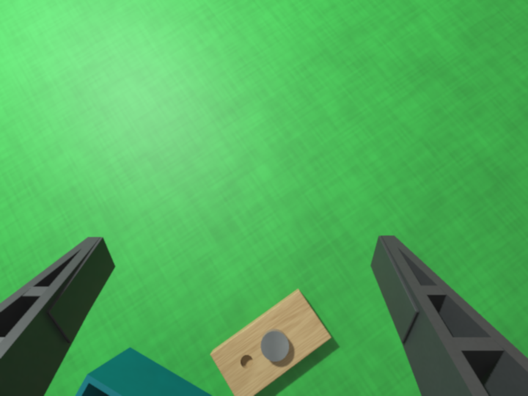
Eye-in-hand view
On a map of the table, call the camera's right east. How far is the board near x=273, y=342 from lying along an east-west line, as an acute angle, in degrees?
approximately 34°
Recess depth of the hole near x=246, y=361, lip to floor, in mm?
approximately 7 mm
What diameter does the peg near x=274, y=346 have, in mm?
approximately 24 mm
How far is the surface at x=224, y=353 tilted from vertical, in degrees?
approximately 90°
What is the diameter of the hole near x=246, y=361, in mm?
approximately 11 mm
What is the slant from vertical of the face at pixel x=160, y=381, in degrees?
approximately 0°
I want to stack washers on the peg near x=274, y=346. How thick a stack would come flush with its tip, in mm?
approximately 8 mm
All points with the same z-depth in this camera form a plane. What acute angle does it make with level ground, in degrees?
approximately 12°
